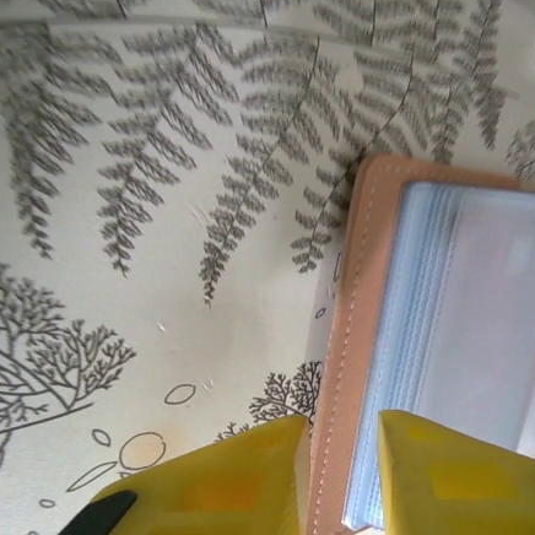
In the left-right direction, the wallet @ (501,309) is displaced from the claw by 43 millimeters right.
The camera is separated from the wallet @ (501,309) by 129 millimeters.
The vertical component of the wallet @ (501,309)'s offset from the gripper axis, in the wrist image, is 3 millimeters up.
